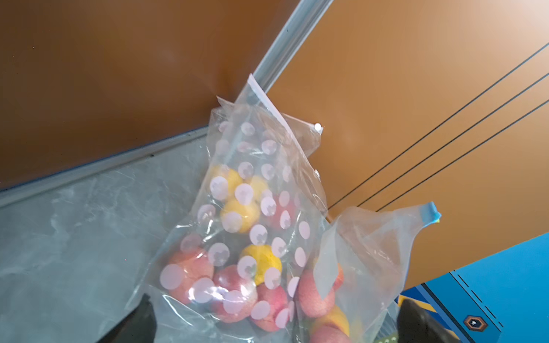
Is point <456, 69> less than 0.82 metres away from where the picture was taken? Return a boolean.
true
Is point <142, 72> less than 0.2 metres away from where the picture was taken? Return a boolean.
false
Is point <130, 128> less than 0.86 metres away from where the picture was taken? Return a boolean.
true
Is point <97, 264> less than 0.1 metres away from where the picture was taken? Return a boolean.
false
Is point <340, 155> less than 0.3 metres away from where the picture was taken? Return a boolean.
false
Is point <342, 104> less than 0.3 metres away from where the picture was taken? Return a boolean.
false
